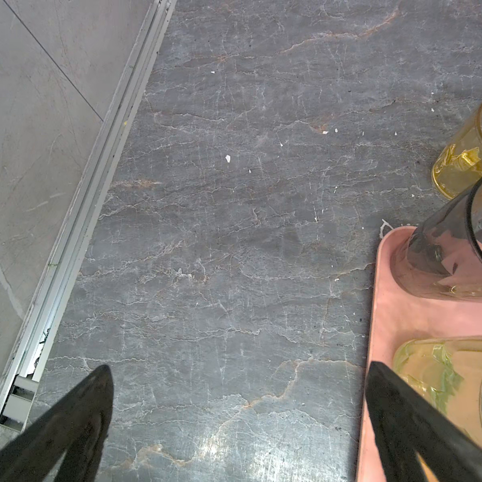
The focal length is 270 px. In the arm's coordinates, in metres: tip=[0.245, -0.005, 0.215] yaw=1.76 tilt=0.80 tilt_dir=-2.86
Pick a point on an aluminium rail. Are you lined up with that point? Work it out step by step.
Aluminium rail: at (88, 216)
Spot straight below the gripper: (257, 347)
Gap right in the picture: about -0.215 m
Gap up in the picture: about 0.149 m
Picture right, in the arm's axes = (cos(yaw), sin(yaw)) = (cos(1.76), sin(1.76)) = (-0.188, 0.982)
Picture up, in the arm's axes = (-sin(yaw), cos(yaw)) = (-0.982, -0.188)
Move = gap right * picture right + gap up * picture up = -0.215 * (-0.188, 0.982) + 0.149 * (-0.982, -0.188) = (-0.106, -0.239) m
Goal = tip + move = (0.245, -0.005) + (-0.106, -0.239) = (0.139, -0.244) m
Length of the move = sqrt((-0.106)^2 + (-0.239)^2) = 0.261 m
Lined up (within 0.02 m)? 0.261 >= 0.02, so no
